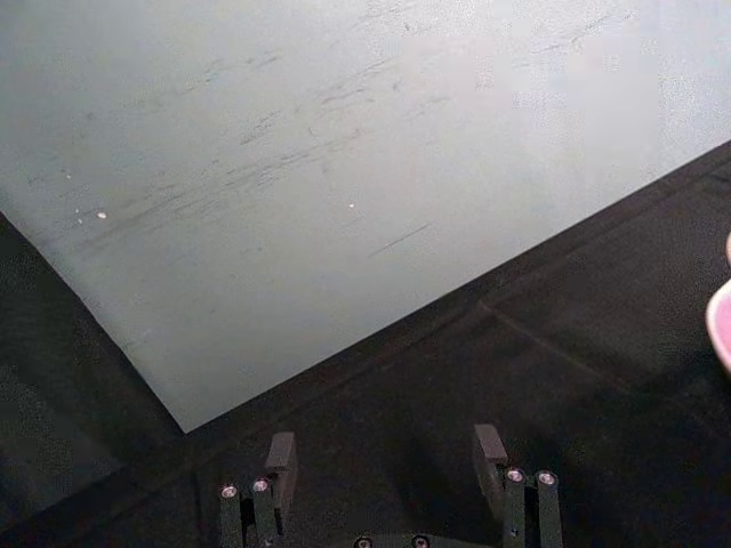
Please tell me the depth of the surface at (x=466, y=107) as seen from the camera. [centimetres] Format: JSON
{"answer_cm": 72.6}
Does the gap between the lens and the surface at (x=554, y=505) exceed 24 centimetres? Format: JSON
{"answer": false}
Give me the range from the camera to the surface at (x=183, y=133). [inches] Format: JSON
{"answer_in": 23.5}
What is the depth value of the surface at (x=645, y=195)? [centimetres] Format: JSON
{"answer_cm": 47.9}
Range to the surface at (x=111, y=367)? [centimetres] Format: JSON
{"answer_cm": 60.0}
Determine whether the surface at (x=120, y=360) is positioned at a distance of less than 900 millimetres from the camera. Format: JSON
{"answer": true}
